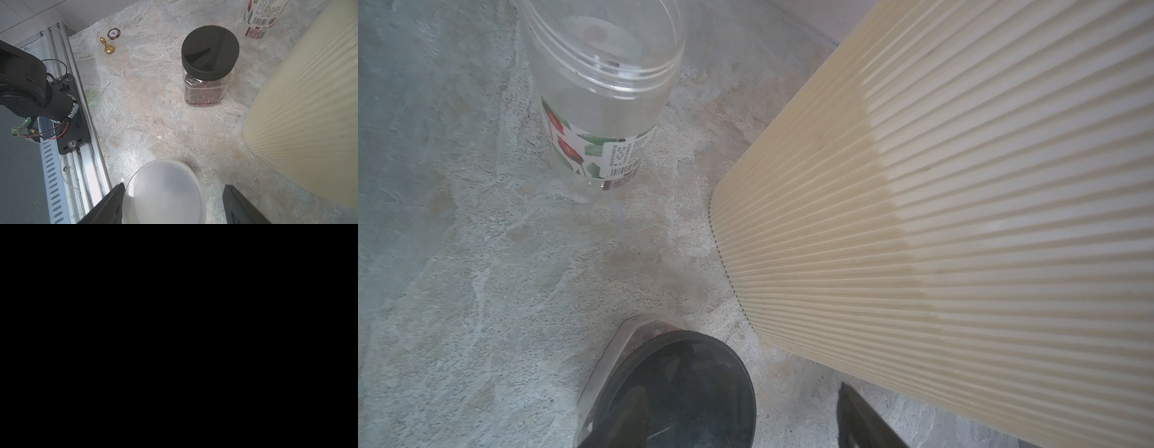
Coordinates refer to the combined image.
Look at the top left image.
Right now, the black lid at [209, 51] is 18.3 centimeters from the gripper tips.
